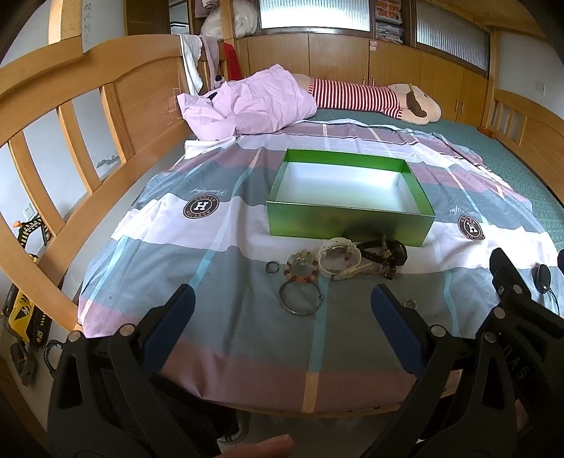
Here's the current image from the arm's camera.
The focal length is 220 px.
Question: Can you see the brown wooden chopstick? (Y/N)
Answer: N

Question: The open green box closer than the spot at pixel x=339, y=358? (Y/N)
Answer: N

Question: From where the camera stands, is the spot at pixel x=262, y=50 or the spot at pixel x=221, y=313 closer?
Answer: The spot at pixel x=221, y=313 is closer to the camera.

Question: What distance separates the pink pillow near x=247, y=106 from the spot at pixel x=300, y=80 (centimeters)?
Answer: Roughly 49.6 cm in a straight line.

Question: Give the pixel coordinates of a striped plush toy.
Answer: x=374, y=100

